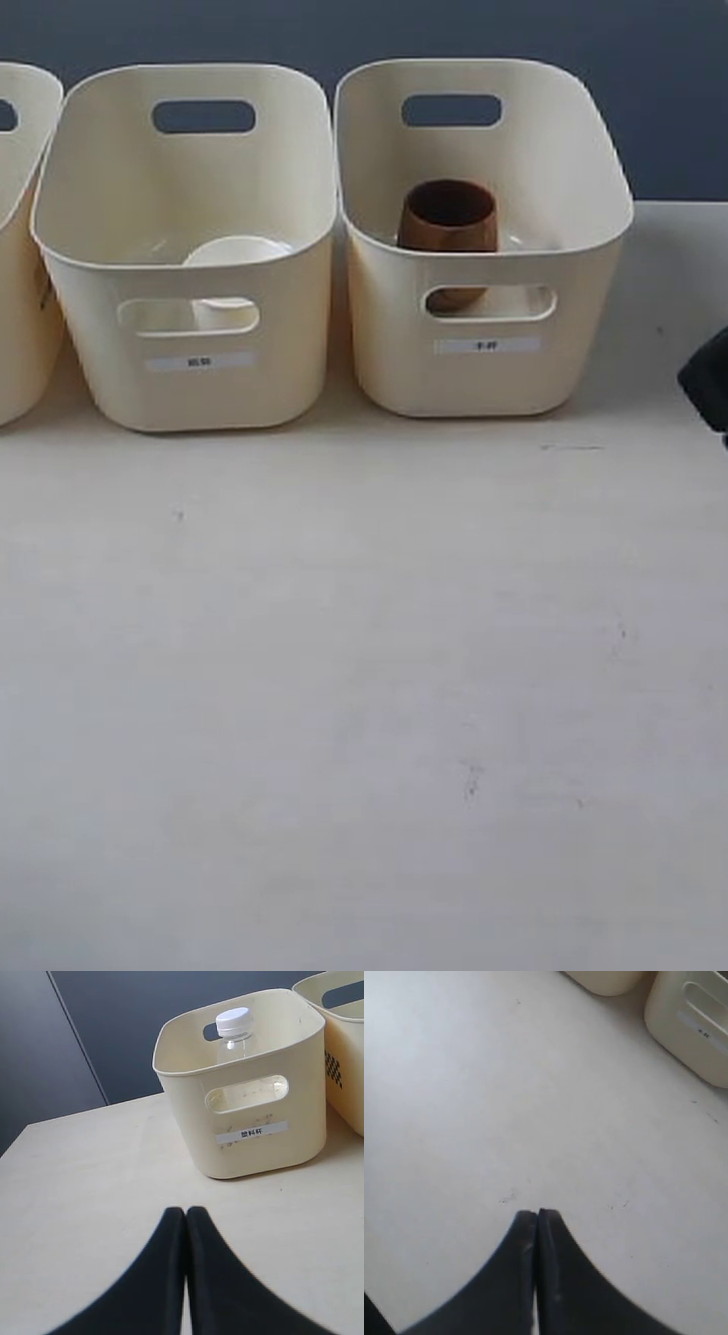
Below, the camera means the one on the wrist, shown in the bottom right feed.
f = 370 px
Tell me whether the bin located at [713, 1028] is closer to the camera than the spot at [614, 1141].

Yes.

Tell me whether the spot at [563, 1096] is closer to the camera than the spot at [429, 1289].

No.

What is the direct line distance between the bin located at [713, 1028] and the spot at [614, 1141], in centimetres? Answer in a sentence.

I get 14.9 cm.

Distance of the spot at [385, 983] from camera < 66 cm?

Yes.

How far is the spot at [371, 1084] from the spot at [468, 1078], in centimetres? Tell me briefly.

Approximately 11.1 cm.

